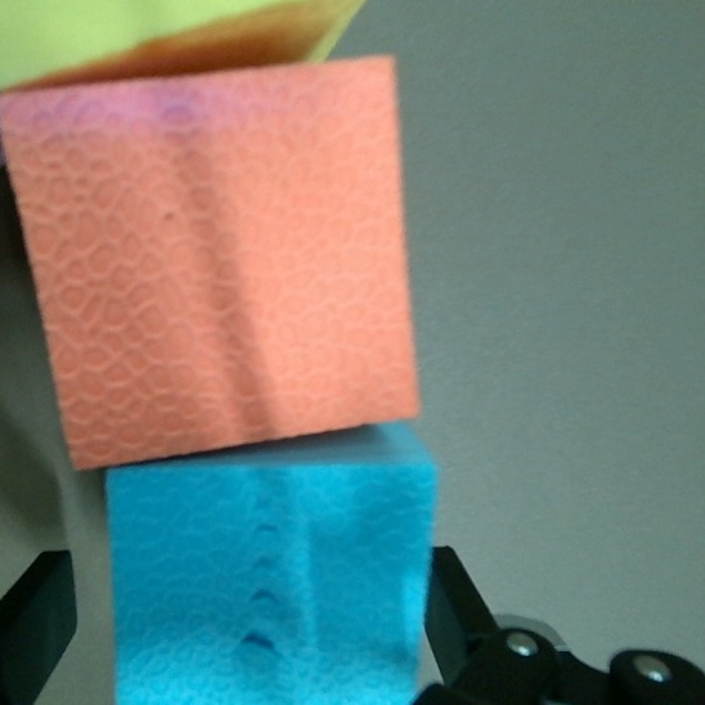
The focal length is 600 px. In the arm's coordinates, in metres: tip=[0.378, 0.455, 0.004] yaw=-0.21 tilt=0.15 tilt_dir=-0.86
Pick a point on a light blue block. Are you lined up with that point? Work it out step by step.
Light blue block: pixel (270, 563)
Going straight down, the gripper lands at: (248, 541)
Offset right in the image ≈ 0.001 m
Offset up in the image ≈ 0.032 m, ignoring height (the point only appears below the landing spot because of the viewpoint)
Image right, in the arm's axes = (cos(yaw), sin(yaw)) = (cos(-0.21), sin(-0.21)) = (0.978, -0.208)
Image up, in the arm's axes = (-sin(yaw), cos(yaw)) = (0.208, 0.978)
Move = offset right × image right + offset up × image up = 0.001 × (0.978, -0.208) + 0.032 × (0.208, 0.978) = (0.008, 0.031) m
Goal = tip + move = (0.378, 0.455) + (0.008, 0.031) = (0.386, 0.486) m
Distance to move = √(0.008² + 0.031²) = 0.032 m
Lined up (within 0.02 m)? 0.032 ≥ 0.02, so no
